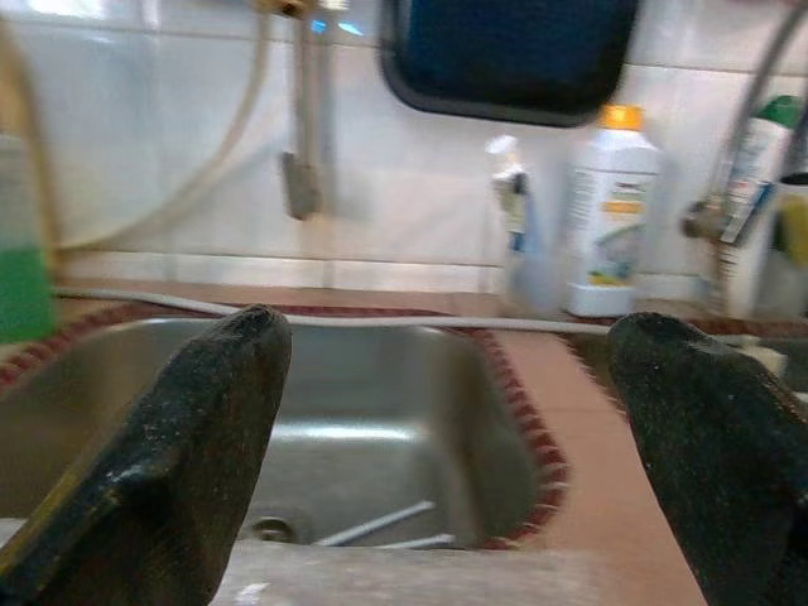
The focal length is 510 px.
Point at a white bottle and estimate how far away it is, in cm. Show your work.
Location: (615, 171)
Edges: (587, 316), (628, 107)
Span in pixels = √((628 − 587)² + (316 − 107)²) = 213 px
Physical span ≈ 22.4 cm
Distance from the camera = focal length × physical span / span in pixels = 510 × 22.4 / 213 = 53.6 cm
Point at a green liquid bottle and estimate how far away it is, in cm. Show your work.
Location: (27, 306)
Edges: (27, 155), (27, 340)
Span in pixels = 340 − 155 = 185 px
Physical span ≈ 15.8 cm
Distance from the camera = focal length × physical span / span in pixels = 510 × 15.8 / 185 = 43.6 cm
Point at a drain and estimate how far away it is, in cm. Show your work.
Location: (268, 529)
Edges: (251, 529), (293, 529)
Span in pixels = 293 − 251 = 42 px
Physical span ≈ 3.8 cm
Distance from the camera = focal length × physical span / span in pixels = 510 × 3.8 / 42 = 46.1 cm
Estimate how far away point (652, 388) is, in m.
0.086
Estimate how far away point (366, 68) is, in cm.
54.8
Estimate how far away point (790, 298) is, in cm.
58.4
